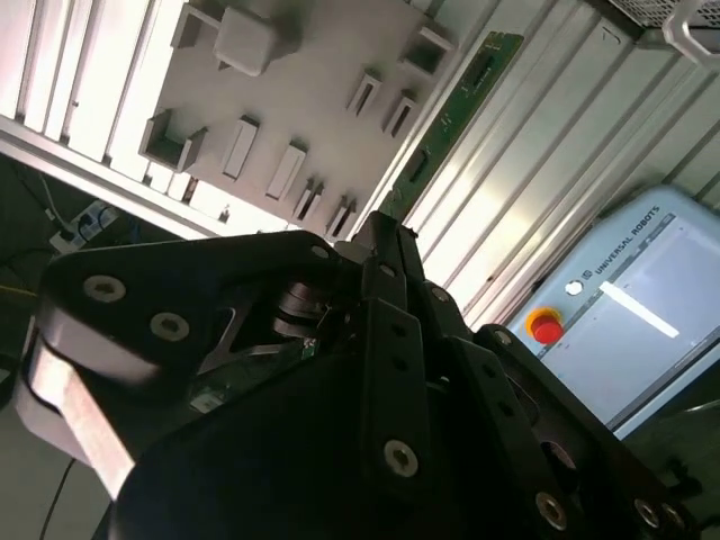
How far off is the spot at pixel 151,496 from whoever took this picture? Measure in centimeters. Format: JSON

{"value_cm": 5}

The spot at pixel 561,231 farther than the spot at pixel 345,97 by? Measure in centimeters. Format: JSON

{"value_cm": 7}

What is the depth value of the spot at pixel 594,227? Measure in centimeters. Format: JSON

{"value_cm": 42}

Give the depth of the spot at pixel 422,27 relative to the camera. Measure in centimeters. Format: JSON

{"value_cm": 33}

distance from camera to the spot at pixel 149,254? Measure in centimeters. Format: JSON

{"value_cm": 8}

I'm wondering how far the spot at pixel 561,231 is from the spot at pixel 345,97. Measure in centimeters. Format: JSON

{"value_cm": 25}

